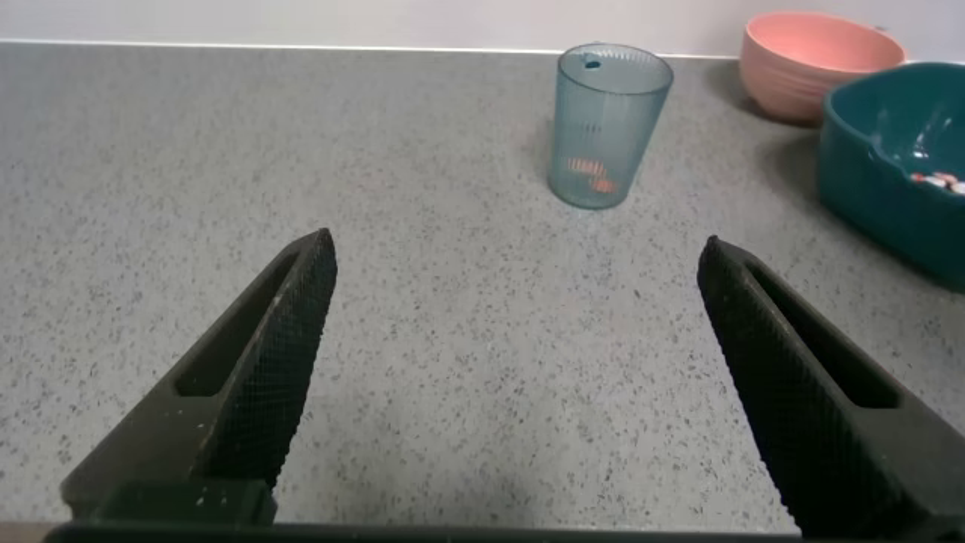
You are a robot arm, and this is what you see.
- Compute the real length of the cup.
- My estimate is 13 centimeters.
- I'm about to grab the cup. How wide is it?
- Maybe 7 centimeters.
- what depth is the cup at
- Roughly 35 centimeters.
